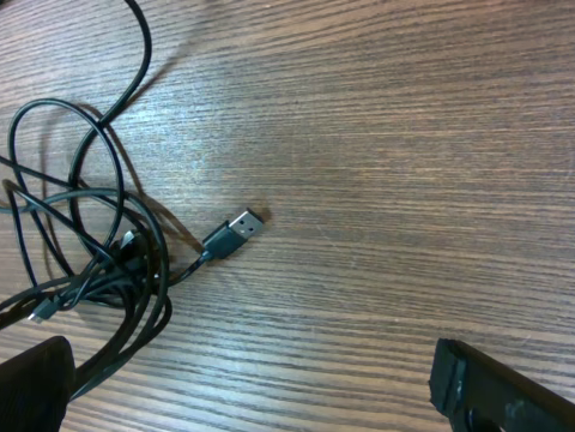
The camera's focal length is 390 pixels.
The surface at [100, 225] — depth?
8.7in
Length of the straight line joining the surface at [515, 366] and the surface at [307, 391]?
3.6in
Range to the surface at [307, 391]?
7.6in
